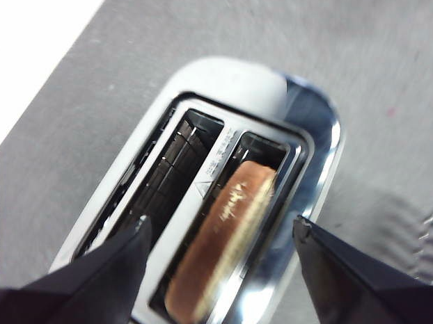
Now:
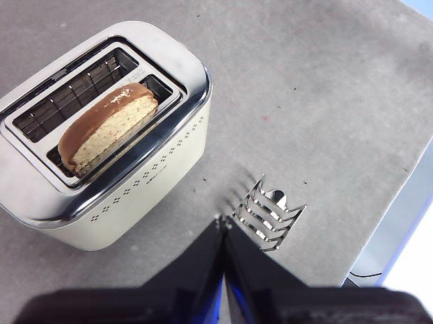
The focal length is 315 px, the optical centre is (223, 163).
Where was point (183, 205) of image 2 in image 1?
hidden
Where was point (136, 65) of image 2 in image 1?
[221, 124]
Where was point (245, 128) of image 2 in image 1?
[368, 136]
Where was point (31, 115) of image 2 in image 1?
[113, 241]
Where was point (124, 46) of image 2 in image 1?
[195, 103]
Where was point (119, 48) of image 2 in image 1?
[190, 109]
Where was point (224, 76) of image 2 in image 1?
[312, 75]
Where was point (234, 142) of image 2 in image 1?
[359, 159]
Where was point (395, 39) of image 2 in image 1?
out of view
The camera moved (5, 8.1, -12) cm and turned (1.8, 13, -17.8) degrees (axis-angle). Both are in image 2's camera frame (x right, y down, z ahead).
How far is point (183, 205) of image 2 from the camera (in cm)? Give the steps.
Same point in image 1: hidden, so can't triangulate
Depth by eye ≈ 48.8 cm
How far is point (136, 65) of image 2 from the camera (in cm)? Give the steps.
Same point in image 1: (221, 124)
Lens distortion: small
Without the rotation = (221, 124) rotated by (-1.8, -13, 17.8) degrees = (160, 123)
Shift in y = 123 - 65 = 58 px
Pixels from centre = 123 - 163 = -40 px
Depth = (focal length * move down - pixels from centre * move ahead) / shift = (315 * 8.1 - (-40) * (-12)) / 58 = (2551.5 - 480) / 58 = 2071.5 / 58 = 35.7 cm
